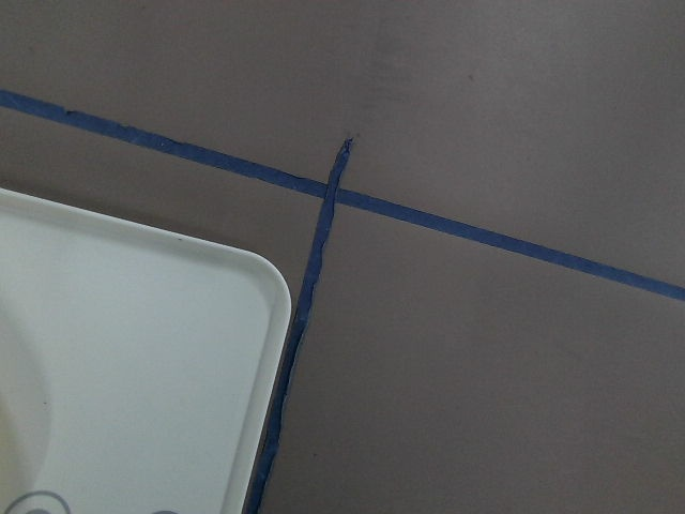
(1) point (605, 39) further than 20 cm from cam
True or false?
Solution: true
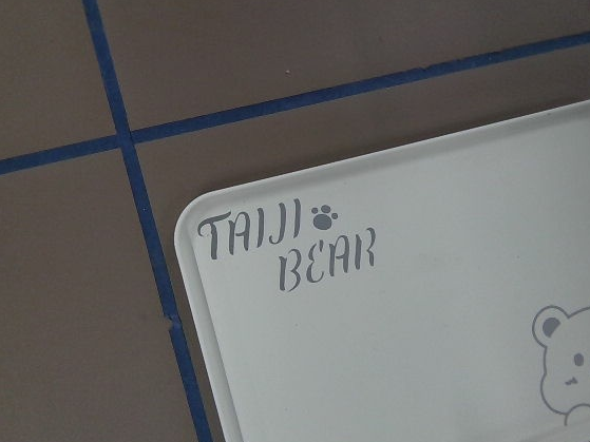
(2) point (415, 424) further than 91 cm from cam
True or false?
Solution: false
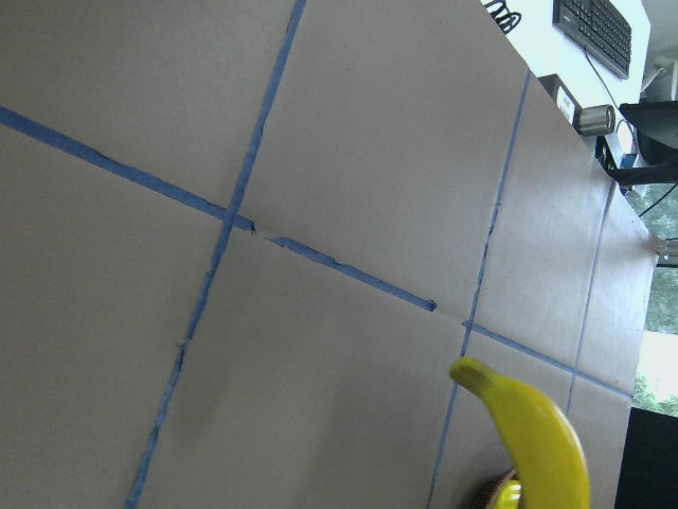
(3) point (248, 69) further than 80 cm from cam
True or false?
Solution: false
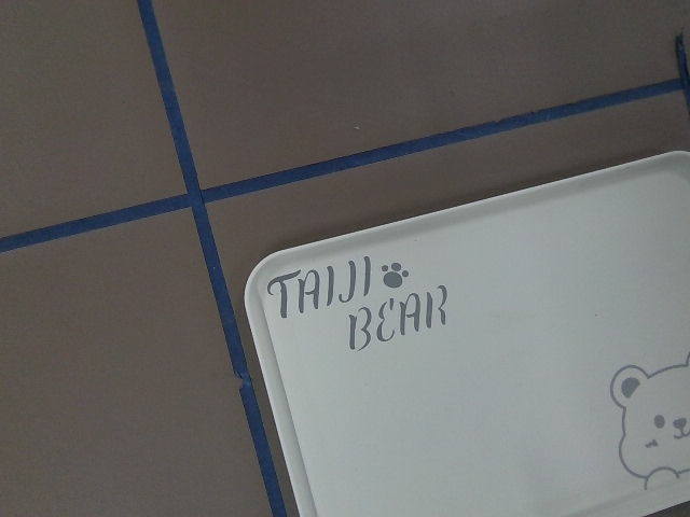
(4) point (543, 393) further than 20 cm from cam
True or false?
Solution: true
